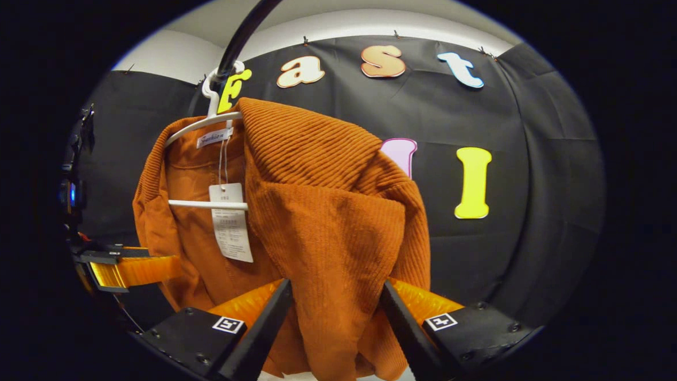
closest to lens, the spot at pixel [345, 223] or the spot at pixel [431, 173] ... the spot at pixel [345, 223]
measured depth of the spot at pixel [442, 198] ... 559 mm
depth at the spot at pixel [256, 216] ... 131 mm
real distance the spot at pixel [431, 173] to the spot at pixel [386, 259] ... 551 mm
measured depth of the spot at pixel [358, 271] ... 118 mm
range to the spot at pixel [335, 190] ... 124 mm
the spot at pixel [386, 259] camera distance ... 114 mm
